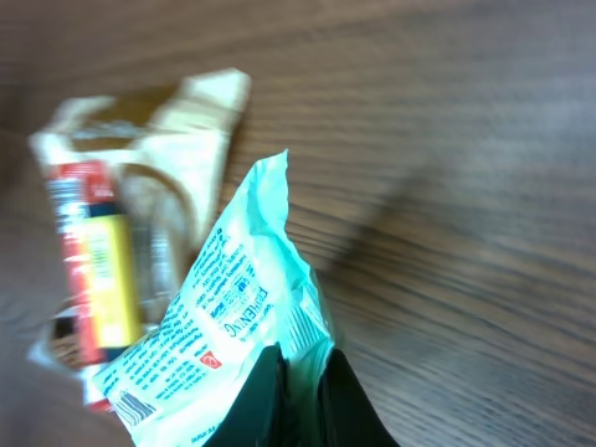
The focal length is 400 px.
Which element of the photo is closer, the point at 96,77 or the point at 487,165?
the point at 487,165

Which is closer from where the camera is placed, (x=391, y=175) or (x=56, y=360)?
(x=391, y=175)

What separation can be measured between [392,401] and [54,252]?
12.11 inches

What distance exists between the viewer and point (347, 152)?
20.6cm

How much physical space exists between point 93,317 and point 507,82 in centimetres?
24.8

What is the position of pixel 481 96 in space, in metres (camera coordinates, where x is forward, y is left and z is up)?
(0.172, -0.080, 0.056)

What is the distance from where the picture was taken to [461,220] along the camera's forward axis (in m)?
0.180

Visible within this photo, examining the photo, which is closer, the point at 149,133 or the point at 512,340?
the point at 512,340

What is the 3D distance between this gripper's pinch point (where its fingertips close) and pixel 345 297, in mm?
119

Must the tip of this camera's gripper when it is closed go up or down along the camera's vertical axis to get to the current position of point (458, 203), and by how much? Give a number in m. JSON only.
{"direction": "up", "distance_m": 0.044}

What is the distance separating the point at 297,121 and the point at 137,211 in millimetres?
106

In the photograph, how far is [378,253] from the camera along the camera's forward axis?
201 mm

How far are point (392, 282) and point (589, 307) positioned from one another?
0.081m

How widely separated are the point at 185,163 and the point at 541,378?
20.5 centimetres

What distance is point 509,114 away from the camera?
0.548 feet

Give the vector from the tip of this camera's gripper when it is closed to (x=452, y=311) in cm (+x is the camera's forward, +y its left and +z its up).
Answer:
(8.9, -6.9, -0.6)

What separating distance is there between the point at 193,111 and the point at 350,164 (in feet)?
0.323

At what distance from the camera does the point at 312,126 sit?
8.52 inches

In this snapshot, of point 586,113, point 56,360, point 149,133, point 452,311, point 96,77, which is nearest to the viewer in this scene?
point 586,113

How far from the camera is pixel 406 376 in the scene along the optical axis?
19.7cm

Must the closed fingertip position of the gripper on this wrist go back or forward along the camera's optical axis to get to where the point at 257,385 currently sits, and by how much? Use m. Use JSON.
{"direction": "back", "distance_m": 0.022}

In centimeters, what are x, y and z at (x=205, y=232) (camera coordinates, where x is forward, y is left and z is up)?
(25.6, 5.8, -0.6)

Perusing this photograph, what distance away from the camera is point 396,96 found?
7.54 inches

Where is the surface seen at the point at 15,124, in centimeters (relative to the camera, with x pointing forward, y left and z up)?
(37.5, 26.0, 9.1)

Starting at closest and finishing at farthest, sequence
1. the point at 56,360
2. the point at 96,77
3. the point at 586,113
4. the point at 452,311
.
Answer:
the point at 586,113, the point at 452,311, the point at 56,360, the point at 96,77

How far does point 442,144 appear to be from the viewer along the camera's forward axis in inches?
7.16

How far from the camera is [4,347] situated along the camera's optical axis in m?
0.411
